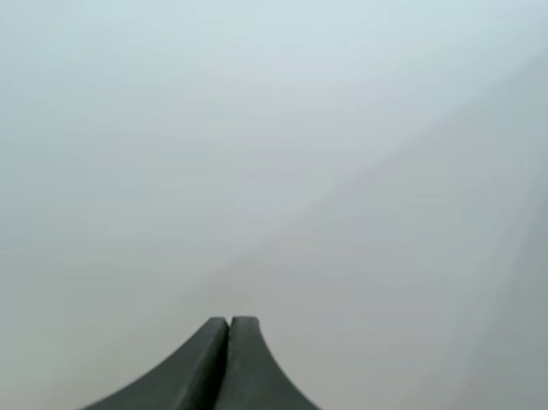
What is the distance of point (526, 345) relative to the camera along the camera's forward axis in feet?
1.736

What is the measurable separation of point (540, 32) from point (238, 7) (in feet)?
1.143

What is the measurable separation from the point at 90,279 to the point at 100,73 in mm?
240

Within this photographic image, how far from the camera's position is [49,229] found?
0.503 m

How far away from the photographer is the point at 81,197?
50.0 cm

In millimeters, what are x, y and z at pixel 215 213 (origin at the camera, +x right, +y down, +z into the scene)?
(-69, 10, 506)

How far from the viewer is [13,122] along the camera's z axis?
1.603ft

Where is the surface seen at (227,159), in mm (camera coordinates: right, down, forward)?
(-54, -53, 499)

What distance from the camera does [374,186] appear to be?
50.6 cm

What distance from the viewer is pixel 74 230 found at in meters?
0.504

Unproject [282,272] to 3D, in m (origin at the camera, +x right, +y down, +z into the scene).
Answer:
(0.011, 0.082, 0.515)

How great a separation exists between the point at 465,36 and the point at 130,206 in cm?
43.4

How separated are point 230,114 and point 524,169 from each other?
35.5 cm

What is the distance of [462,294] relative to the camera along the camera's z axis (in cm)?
52.1

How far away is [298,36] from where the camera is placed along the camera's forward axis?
486mm

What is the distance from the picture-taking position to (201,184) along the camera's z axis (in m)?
0.502

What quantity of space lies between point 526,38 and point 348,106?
0.220m

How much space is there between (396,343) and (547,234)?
0.229 m
